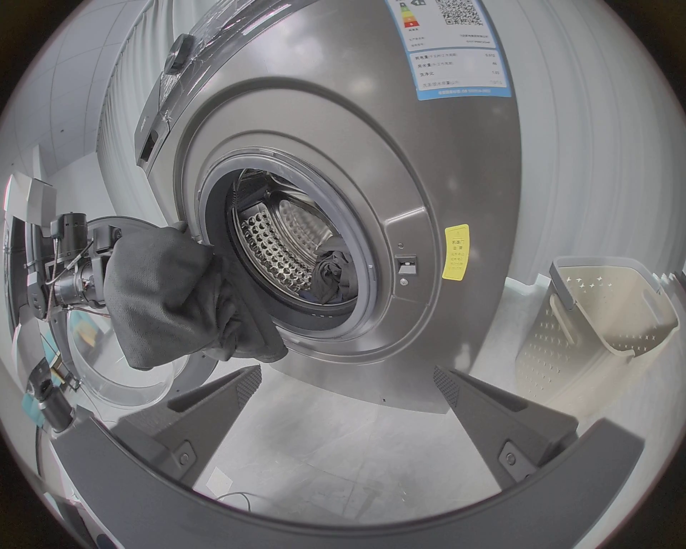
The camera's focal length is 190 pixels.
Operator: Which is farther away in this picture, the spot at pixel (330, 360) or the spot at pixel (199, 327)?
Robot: the spot at pixel (330, 360)
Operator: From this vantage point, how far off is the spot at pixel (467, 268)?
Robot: 150 mm
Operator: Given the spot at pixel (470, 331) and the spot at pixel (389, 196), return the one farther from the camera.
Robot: the spot at pixel (470, 331)
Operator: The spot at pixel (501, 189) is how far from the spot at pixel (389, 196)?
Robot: 90 mm
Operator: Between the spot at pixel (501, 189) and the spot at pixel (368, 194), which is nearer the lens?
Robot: the spot at pixel (501, 189)
